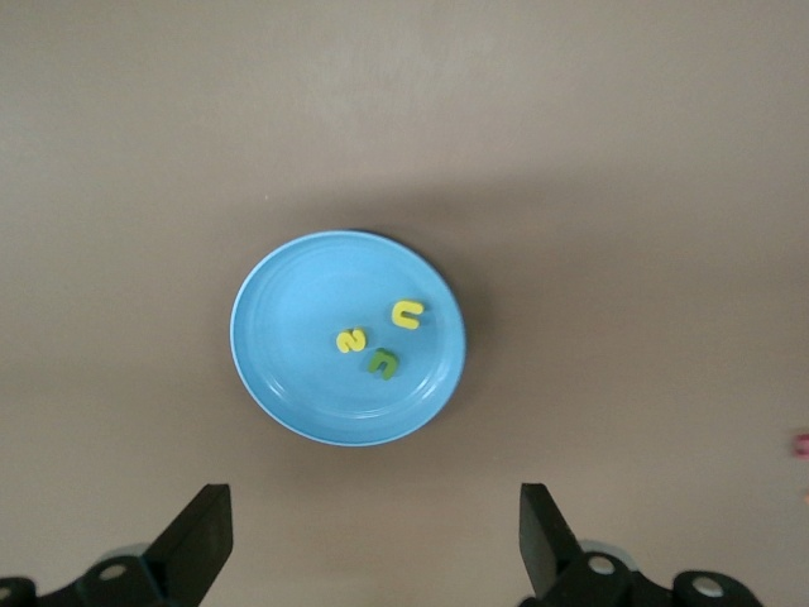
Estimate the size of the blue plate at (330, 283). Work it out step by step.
Actual size ≈ 19.5 cm
Edge pixels: (231, 338), (464, 338)
Size in pixels = 464 − 231 = 233 px
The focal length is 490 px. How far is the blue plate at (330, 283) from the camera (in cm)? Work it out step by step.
Distance from the camera = focal length × actual size / size in pixels = 490 × 19.5 / 233 = 41.0 cm
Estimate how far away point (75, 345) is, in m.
0.445
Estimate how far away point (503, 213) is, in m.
0.397
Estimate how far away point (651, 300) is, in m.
0.419
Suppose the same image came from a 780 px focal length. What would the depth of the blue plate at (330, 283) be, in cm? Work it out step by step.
Distance from the camera = focal length × actual size / size in pixels = 780 × 19.5 / 233 = 65.3 cm
